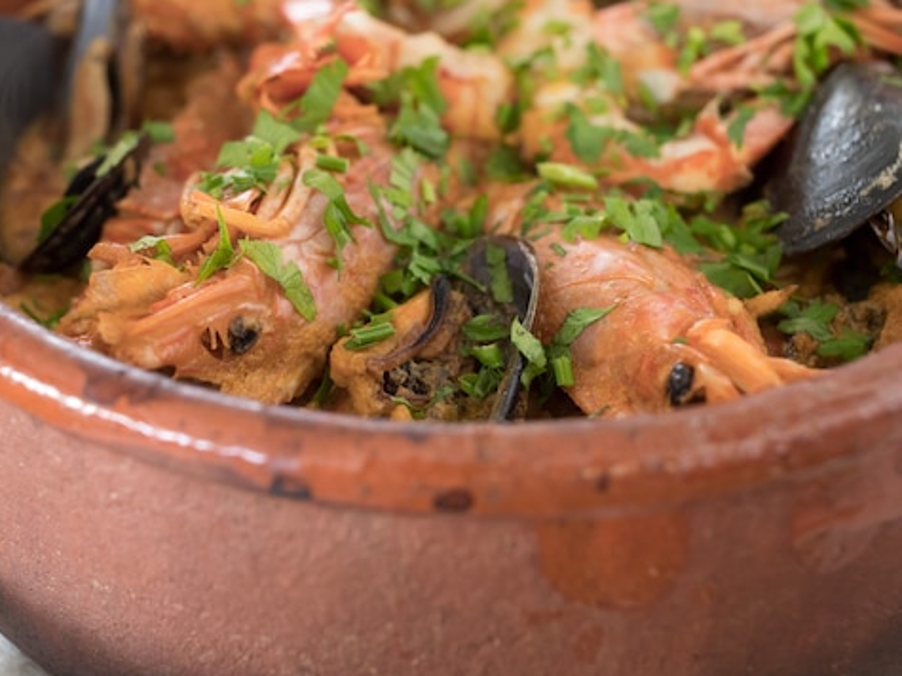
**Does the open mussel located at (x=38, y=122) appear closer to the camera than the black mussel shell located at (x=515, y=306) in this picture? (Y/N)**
N.

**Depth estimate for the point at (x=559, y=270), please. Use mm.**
Roughly 404 millimeters from the viewpoint.

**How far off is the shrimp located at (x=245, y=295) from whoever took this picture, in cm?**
Roughly 38.4 centimeters from the viewpoint.

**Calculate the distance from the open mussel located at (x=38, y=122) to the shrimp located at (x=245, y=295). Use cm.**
It comes to 11.8 centimeters.

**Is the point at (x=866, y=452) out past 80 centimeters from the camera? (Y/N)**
N.

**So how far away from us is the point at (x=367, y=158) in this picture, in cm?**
42.6 centimeters.

